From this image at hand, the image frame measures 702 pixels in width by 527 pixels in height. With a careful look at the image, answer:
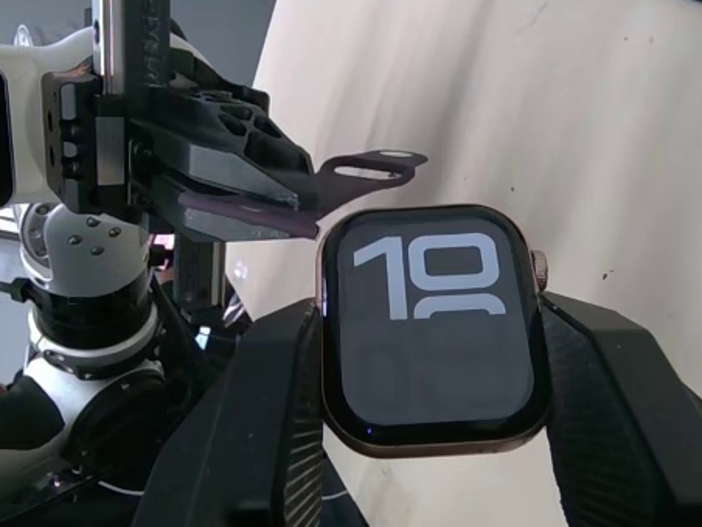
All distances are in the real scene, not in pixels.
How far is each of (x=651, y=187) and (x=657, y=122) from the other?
0.021m

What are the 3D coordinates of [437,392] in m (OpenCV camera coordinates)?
(0.012, 0.019, 0.088)

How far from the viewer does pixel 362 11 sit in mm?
439

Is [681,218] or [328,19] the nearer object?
[681,218]

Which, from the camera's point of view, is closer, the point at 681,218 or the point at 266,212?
the point at 266,212

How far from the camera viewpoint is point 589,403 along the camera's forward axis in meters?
0.075

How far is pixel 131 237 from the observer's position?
0.288 m

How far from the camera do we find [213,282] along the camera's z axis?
0.196 m

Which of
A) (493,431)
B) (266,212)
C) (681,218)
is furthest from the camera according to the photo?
(681,218)

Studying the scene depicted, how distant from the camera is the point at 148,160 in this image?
165mm

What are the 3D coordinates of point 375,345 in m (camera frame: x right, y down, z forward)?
(0.004, 0.012, 0.092)

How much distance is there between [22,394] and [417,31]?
11.82 inches

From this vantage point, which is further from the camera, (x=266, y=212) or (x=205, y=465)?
(x=266, y=212)

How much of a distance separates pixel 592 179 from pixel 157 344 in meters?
0.260

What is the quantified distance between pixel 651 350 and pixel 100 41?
0.155m

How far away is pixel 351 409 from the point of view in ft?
0.291

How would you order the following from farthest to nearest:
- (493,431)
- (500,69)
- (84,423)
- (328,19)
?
1. (328,19)
2. (84,423)
3. (500,69)
4. (493,431)

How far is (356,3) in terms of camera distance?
45.7cm

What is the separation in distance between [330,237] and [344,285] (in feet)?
0.035

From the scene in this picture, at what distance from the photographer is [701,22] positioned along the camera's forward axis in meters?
0.173

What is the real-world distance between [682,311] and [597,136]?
0.070 m

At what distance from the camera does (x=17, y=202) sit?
0.179 meters

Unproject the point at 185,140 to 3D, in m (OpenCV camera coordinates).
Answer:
(-0.040, -0.030, 0.149)
